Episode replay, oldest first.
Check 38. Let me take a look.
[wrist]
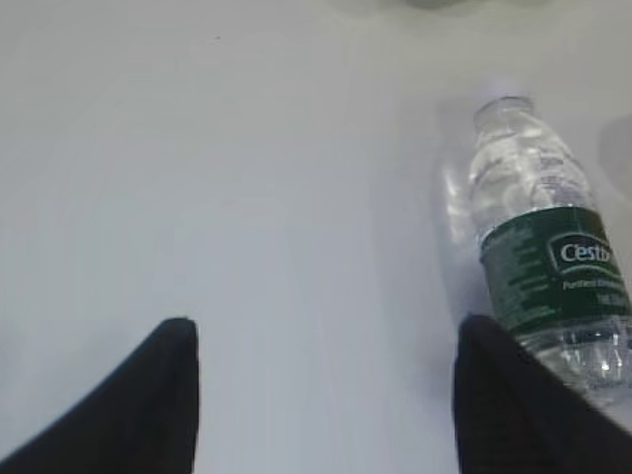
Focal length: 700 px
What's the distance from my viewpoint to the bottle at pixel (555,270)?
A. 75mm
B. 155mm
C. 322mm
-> C
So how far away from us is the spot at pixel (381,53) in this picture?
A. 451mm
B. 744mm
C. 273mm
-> A
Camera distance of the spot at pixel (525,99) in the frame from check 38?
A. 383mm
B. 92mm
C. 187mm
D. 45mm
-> A
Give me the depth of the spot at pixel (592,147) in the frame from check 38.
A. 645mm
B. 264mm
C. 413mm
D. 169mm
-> C
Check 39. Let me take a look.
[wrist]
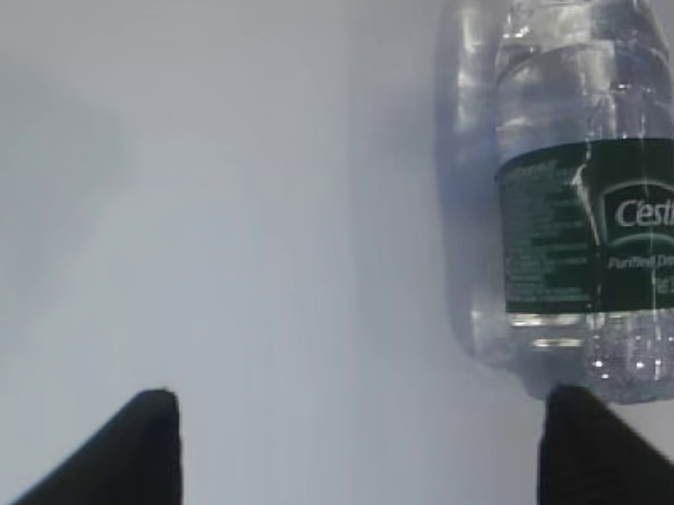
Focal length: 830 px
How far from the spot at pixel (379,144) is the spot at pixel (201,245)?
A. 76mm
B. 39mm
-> A
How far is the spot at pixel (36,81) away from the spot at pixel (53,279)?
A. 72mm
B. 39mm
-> A
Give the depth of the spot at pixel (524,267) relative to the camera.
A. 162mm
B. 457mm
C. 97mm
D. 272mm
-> D
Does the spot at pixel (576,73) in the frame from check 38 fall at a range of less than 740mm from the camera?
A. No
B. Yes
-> B
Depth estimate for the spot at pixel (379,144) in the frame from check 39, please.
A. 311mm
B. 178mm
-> A
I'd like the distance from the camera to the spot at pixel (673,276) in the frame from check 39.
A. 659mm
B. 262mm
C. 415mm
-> B
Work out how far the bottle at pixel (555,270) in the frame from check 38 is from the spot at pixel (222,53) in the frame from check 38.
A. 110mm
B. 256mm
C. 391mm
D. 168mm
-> B
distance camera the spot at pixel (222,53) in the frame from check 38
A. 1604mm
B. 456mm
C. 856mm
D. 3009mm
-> B
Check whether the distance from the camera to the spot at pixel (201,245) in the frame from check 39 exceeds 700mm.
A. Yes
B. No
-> B
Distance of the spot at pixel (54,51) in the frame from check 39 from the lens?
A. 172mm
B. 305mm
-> B
